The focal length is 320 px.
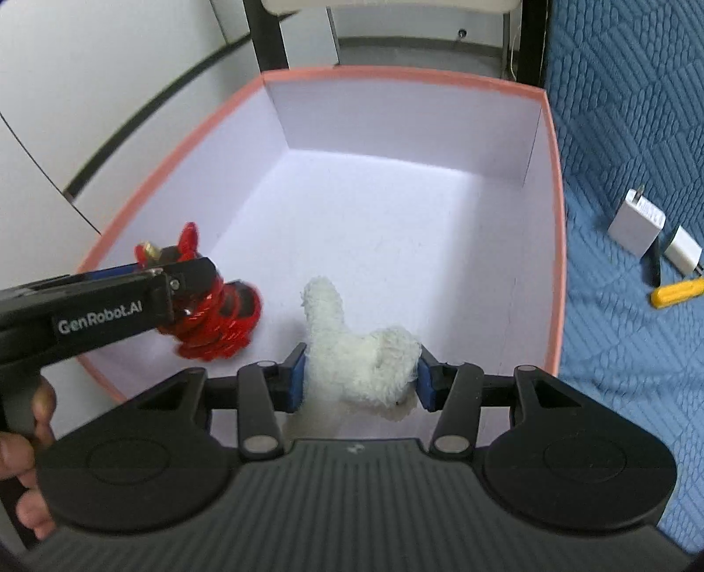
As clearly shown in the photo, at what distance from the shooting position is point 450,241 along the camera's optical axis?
0.964ft

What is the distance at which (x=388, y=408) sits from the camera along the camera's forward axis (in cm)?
11.7

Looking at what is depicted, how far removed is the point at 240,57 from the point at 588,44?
1.758 feet

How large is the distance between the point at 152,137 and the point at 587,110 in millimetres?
541

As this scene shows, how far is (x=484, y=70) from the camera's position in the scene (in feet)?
4.185

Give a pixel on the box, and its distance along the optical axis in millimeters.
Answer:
[557,220], 153 millimeters

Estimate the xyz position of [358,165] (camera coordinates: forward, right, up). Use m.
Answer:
(0.369, 0.001, 0.123)

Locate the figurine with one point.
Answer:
(220, 317)

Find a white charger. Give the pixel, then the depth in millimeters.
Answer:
(636, 227), 235 millimeters

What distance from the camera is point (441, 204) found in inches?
12.54

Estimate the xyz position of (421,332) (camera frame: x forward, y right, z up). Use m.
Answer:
(0.252, 0.050, -0.049)

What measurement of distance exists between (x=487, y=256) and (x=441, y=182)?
4.07 inches

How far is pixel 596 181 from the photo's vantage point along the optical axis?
0.267 m

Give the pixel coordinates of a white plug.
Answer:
(682, 251)

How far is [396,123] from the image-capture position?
320mm

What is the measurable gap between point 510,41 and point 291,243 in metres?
1.442

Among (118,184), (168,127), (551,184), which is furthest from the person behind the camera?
(168,127)

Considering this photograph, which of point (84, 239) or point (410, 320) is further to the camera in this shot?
point (84, 239)

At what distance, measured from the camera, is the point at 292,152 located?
404 mm

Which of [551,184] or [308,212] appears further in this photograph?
[308,212]

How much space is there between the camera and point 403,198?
0.330m

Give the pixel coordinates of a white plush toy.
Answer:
[361, 352]
